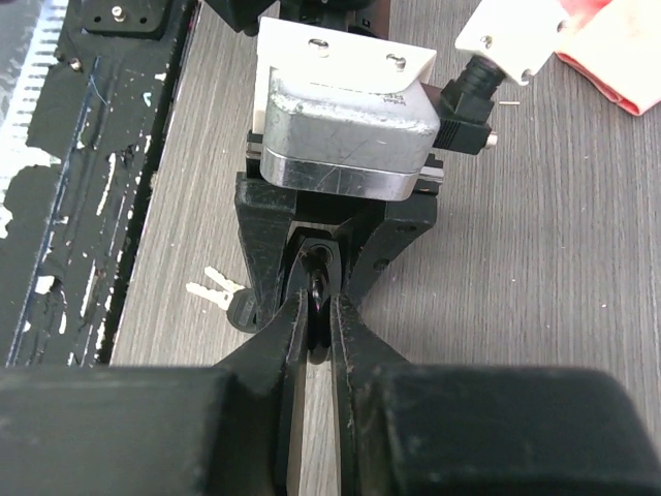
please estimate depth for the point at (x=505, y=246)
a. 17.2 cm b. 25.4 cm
b.
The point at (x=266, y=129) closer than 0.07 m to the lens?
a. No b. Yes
a.
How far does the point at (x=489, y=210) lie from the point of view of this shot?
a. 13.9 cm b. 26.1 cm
b.
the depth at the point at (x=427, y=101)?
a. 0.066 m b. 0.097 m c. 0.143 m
b.
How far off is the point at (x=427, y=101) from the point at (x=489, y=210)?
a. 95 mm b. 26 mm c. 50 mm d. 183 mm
d.
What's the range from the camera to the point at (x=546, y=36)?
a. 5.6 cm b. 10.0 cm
b.
